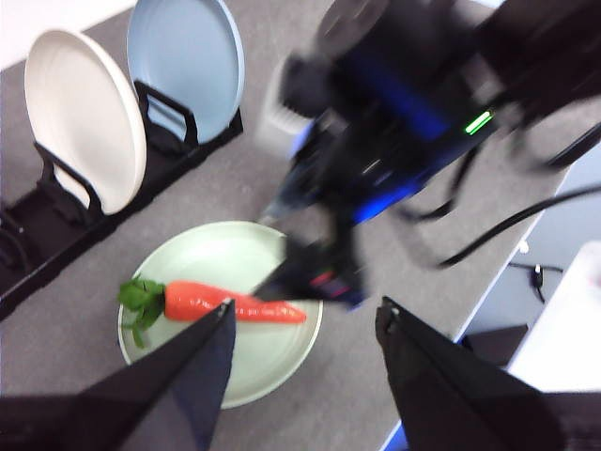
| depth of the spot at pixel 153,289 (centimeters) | 42.5 |
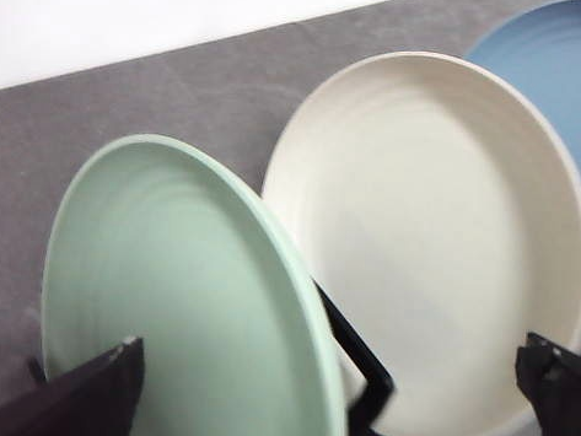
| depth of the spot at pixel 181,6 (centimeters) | 54.3 |
